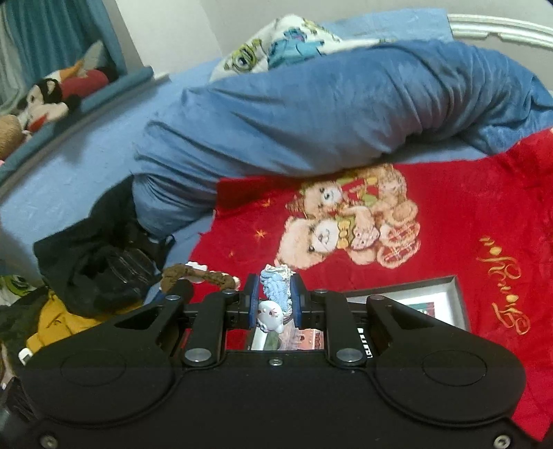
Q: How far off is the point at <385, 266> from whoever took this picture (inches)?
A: That's 16.2 in.
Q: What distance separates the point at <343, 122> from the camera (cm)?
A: Maybe 51.0 cm.
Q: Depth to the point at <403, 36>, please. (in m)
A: Estimated at 0.712 m.
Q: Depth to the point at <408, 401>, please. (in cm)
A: I'd say 3.7 cm.
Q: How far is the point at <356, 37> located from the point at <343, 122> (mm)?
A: That's roughly 621 mm.
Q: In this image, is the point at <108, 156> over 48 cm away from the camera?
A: yes
